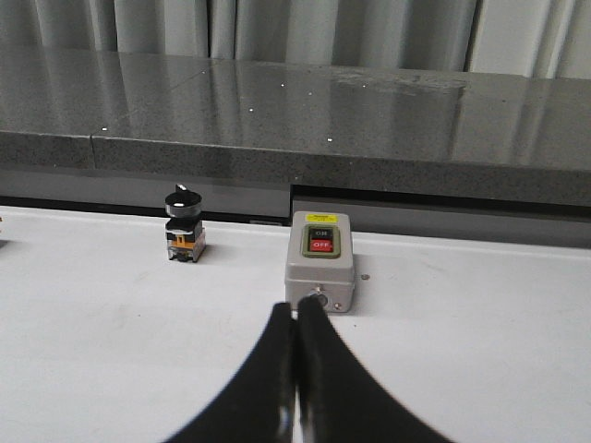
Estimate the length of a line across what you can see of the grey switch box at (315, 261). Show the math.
Actual size ≈ 5.6 cm
Endpoints: (286, 261), (353, 261)
Apparent size = 353 − 286 = 67 px
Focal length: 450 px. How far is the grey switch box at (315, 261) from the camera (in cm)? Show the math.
Distance = focal length × actual size ÷ apparent size = 450 × 5.6 ÷ 67 = 37.6 cm
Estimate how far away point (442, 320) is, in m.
0.398
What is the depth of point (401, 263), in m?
0.477
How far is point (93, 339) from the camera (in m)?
0.359
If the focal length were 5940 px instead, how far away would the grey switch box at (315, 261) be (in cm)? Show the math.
Distance = focal length × actual size ÷ apparent size = 5940 × 5.6 ÷ 67 = 496.5 cm
